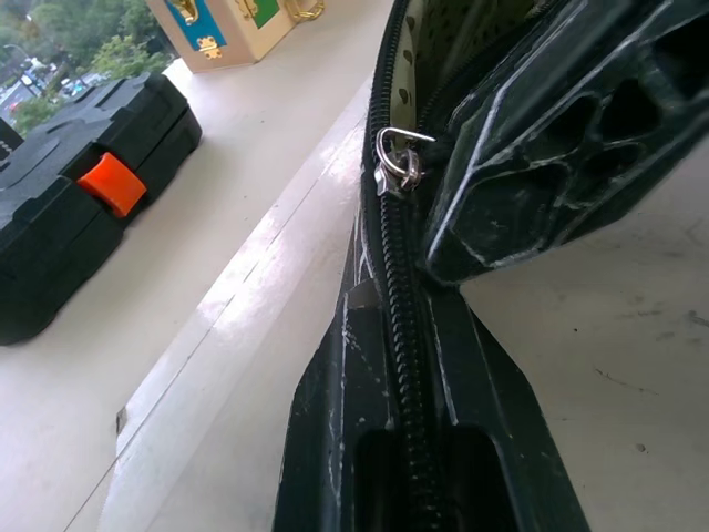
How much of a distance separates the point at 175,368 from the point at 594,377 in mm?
173

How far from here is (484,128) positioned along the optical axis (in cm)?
6.2

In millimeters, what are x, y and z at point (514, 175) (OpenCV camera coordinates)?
(22, -13, 61)

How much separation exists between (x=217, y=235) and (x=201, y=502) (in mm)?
151

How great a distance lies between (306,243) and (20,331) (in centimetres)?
17.6

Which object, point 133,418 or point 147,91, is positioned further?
point 147,91

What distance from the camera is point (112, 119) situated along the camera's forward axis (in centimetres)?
28.8

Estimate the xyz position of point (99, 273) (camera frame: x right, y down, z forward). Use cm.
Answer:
(-16.5, 0.2, 28.0)

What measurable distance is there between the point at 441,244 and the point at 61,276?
269 mm

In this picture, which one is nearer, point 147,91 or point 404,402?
point 404,402

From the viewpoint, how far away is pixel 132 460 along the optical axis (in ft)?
0.59

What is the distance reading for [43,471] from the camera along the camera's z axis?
0.19m

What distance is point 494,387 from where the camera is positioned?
61 millimetres

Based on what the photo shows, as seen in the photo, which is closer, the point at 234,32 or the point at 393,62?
the point at 393,62

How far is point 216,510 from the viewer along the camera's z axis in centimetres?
15.6

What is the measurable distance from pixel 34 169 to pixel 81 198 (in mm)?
46

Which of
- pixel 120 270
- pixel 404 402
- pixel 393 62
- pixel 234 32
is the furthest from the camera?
pixel 234 32

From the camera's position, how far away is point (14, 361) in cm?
24.9

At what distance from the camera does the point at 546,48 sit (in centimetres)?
5.9

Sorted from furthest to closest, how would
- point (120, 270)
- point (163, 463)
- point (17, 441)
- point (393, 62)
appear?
point (120, 270) → point (17, 441) → point (163, 463) → point (393, 62)

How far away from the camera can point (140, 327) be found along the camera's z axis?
0.23 m

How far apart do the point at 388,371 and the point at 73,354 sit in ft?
0.79

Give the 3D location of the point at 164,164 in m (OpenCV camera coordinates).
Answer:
(-0.139, -0.077, 0.317)
